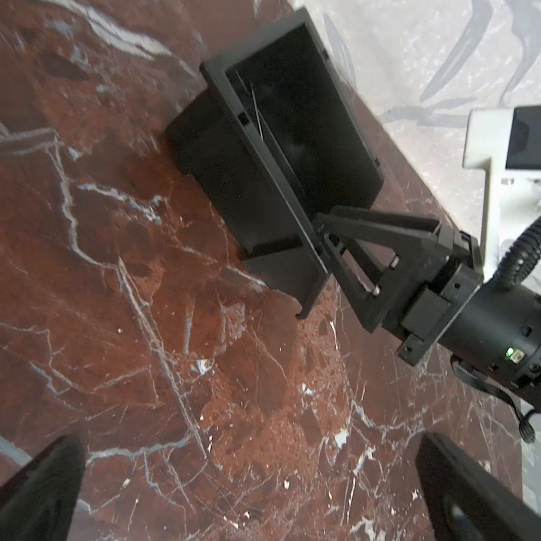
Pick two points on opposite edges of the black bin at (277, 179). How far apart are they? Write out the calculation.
Real span ≈ 13.5 cm
Edges: (216, 209), (359, 132)
Span in the image = √((359 − 216)² + (209 − 132)²) = 162 px
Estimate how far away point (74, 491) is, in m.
0.091
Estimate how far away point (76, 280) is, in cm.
20.4
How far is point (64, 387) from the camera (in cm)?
19.3
